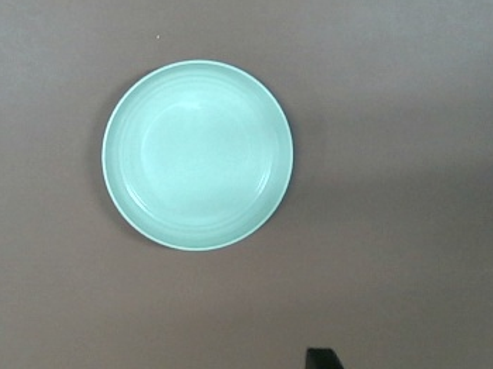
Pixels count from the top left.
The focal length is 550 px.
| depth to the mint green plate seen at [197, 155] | 532 mm |
